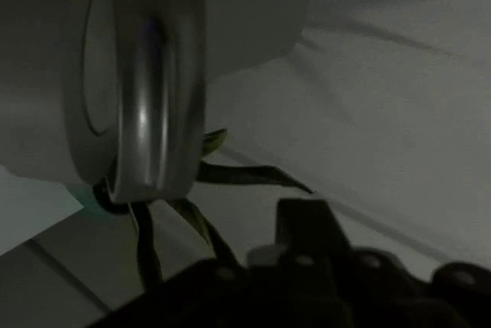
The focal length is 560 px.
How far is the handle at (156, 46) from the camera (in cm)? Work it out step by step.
Real span ≈ 3.1 cm
Opposite edges: (116, 48), (205, 45)
Span in the image = √((205 - 116)² + (48 - 45)²) = 89 px
Depth = focal length × real span / span in the image = 560 × 3.1 / 89 = 19.5 cm
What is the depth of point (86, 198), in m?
0.582
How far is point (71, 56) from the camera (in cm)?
18.3
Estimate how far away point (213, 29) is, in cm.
31.8
